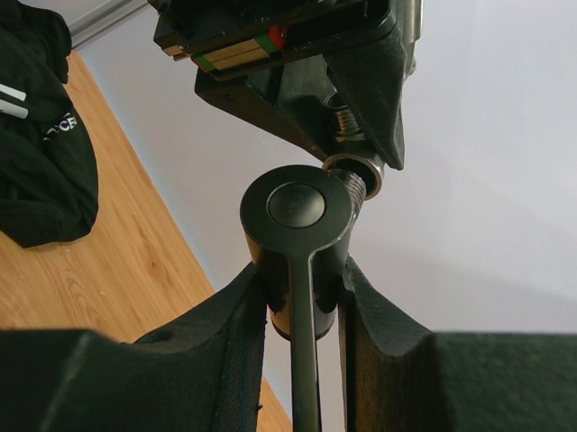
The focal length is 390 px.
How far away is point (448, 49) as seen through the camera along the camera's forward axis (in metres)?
0.707

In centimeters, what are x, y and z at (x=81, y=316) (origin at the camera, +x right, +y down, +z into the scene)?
(-22.6, 11.0, 44.4)

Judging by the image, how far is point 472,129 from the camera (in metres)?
0.717

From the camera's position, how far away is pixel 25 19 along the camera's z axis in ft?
1.790

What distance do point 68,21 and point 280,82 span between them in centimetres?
76.6

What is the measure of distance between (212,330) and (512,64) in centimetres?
82.0

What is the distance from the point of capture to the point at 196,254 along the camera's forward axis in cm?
79.8

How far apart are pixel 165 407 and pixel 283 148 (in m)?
0.722

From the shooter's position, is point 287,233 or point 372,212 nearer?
point 287,233

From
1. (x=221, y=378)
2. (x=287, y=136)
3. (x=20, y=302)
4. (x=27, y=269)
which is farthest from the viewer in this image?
(x=27, y=269)

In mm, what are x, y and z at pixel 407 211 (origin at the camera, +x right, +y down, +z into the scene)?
(235, -10, 747)

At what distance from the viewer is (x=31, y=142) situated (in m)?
0.467

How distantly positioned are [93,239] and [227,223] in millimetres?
292

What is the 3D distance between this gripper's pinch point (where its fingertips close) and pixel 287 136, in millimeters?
52

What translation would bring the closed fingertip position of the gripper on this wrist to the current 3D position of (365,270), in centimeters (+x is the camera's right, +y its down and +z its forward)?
(14.9, 9.0, 61.9)

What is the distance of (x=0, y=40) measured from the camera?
1.583ft

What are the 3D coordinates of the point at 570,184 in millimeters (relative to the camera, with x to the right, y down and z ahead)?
(549, -62, 705)

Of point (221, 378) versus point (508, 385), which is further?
point (221, 378)

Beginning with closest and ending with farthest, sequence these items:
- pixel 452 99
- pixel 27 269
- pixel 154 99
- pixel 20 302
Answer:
pixel 20 302 < pixel 27 269 < pixel 452 99 < pixel 154 99

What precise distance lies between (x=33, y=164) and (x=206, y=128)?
1.190 ft

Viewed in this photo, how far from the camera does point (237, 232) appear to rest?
0.786 m

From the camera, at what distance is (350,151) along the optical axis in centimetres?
15.5

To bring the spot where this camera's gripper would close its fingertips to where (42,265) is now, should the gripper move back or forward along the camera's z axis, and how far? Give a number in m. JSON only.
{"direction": "forward", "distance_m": 0.281}

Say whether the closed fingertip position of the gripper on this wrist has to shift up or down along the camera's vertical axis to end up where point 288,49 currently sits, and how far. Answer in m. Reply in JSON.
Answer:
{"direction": "up", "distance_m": 0.065}

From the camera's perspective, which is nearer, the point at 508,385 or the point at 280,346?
the point at 508,385

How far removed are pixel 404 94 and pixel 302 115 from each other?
2.114 feet

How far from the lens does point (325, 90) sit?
0.538 feet
